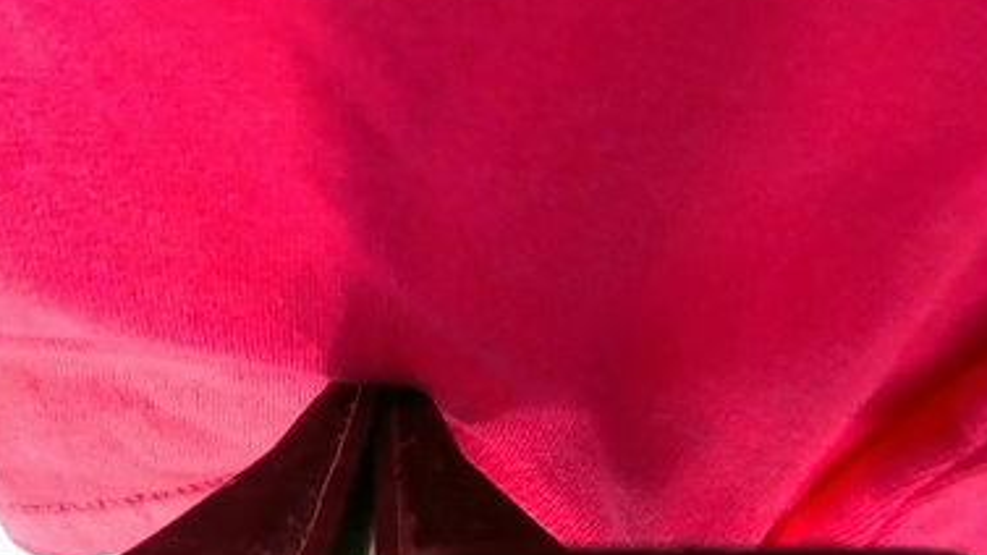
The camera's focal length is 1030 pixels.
Fingertips to the crimson cloth at (x=697, y=51): how far in centimetres? Tell me briefly. Something like 6.9 cm.
